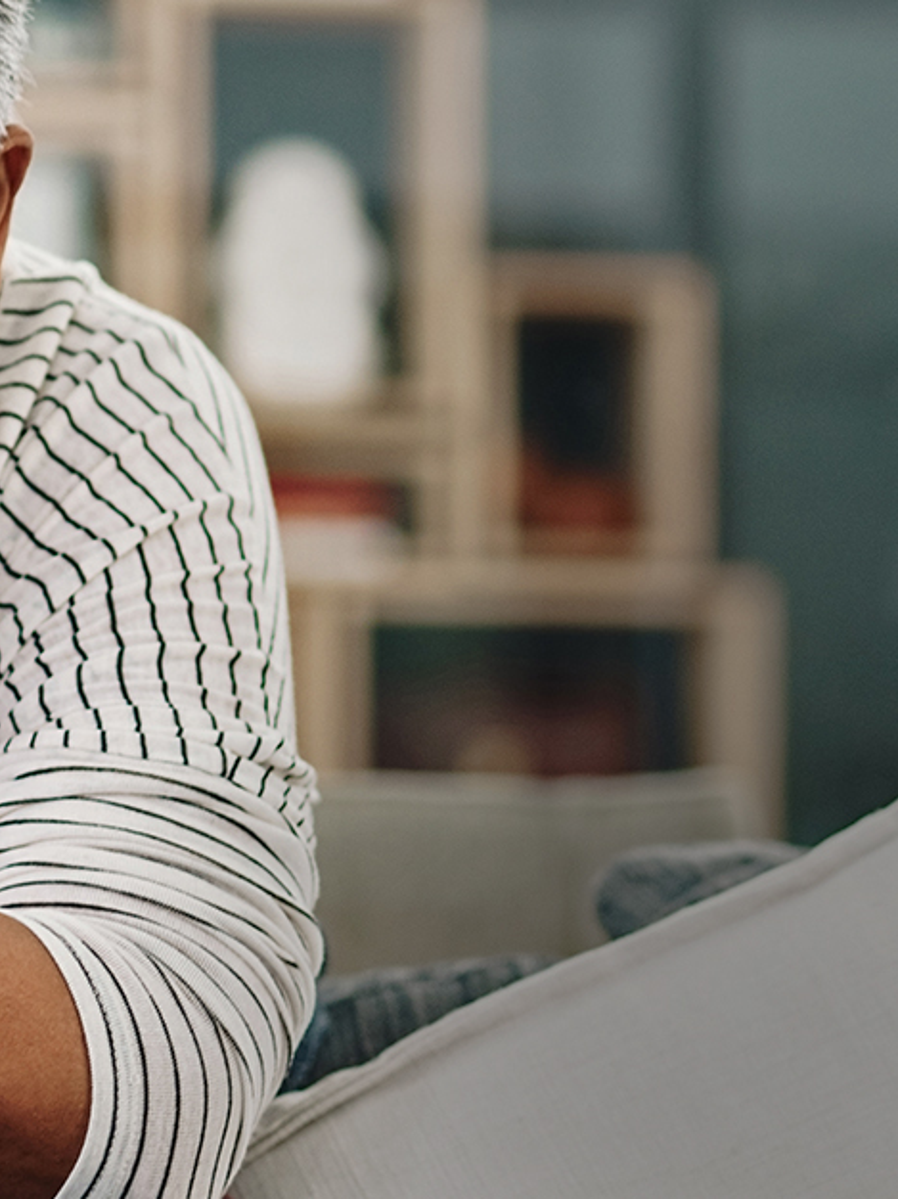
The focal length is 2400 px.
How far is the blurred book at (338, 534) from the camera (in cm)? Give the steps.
Endpoints: (278, 529), (403, 529)
Physical size ~ 20.6 cm
Apparent size = 403 - 278 = 125 px
Distance = focal length * physical size / apparent size = 2400 * 20.6 / 125 = 395.5 cm
